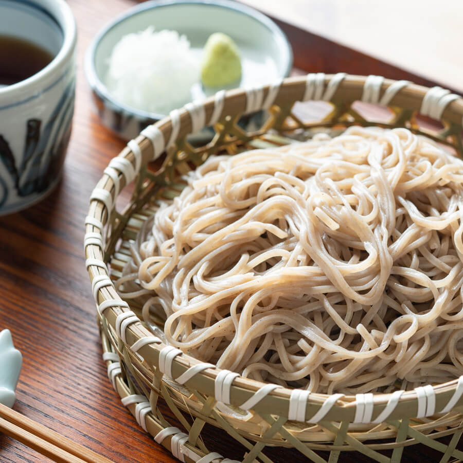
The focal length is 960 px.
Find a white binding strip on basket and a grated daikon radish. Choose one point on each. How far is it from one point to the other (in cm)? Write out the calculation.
White binding strip on basket: at (174, 126), depth ≈ 38.2 cm
Grated daikon radish: at (152, 70), depth ≈ 46.3 cm
Gap in the image plane ≈ 3.9 cm
Depth gap = 46.3 - 38.2 = 8.1 cm
Total distance = √(gap in the image plane² + depth gap²) = √(3.9² + 8.1²) = 9.0 cm
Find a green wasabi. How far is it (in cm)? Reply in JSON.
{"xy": [220, 61], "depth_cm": 46.0}
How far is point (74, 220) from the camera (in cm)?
41.7
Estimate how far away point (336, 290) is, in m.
0.335
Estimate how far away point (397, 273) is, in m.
0.341
